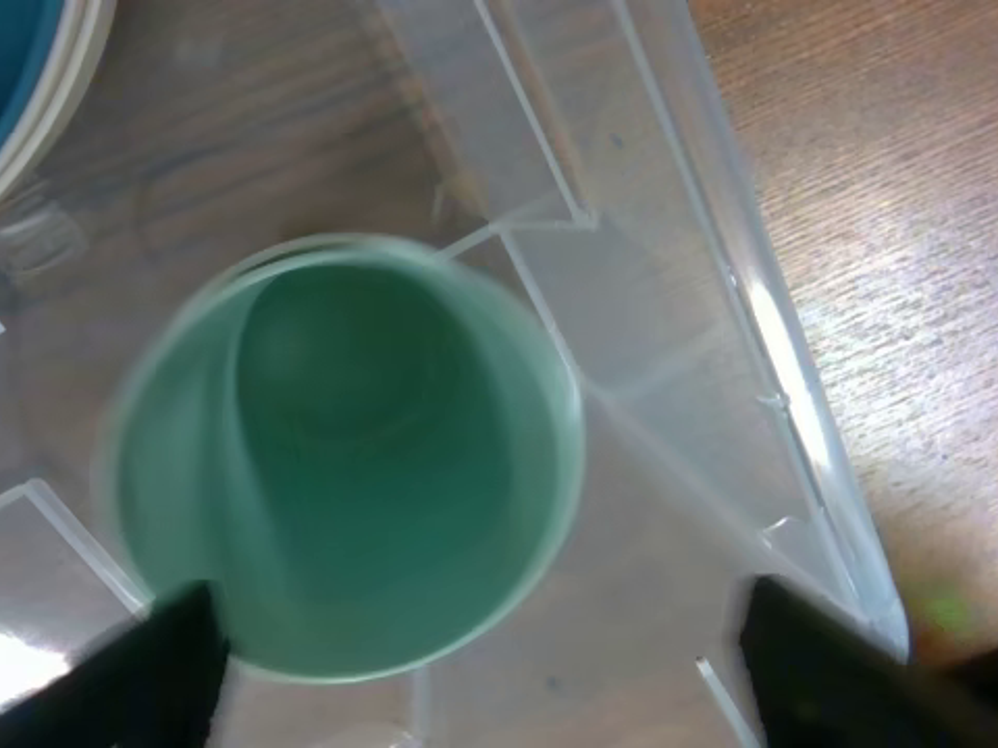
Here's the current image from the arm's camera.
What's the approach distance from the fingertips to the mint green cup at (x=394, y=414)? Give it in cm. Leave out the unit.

11.8

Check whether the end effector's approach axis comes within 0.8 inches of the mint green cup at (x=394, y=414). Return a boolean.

False

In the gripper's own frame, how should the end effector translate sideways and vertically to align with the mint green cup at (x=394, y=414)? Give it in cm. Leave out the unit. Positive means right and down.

(-3.0, 3.4)

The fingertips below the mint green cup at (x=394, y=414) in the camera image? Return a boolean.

True

